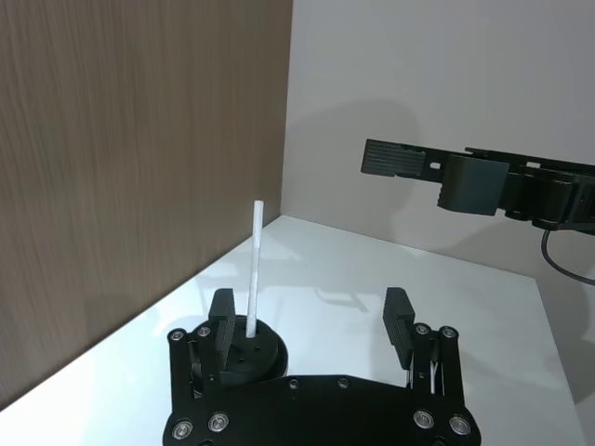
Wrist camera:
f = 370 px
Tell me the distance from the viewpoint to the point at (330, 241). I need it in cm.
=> 71.9cm.
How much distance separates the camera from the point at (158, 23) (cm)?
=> 38.4cm.
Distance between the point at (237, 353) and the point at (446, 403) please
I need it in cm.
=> 19.0cm.
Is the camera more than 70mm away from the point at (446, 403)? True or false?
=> True.
